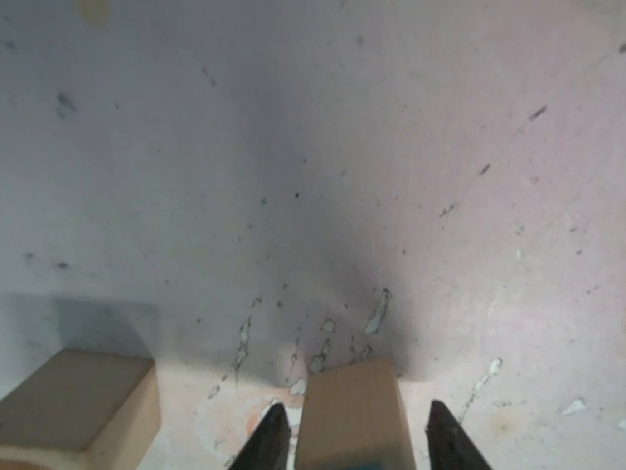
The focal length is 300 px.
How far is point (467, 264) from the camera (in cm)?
8.7
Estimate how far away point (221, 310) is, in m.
0.09
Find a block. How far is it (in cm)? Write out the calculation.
Location: (353, 439)
Opposite edges: (300, 422), (406, 422)
Span in pixels = 406 - 300 = 106 px
Physical span ≈ 2.9 cm
Distance = focal length * physical span / span in pixels = 300 * 2.9 / 106 = 8.2 cm
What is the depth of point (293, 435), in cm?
10.9
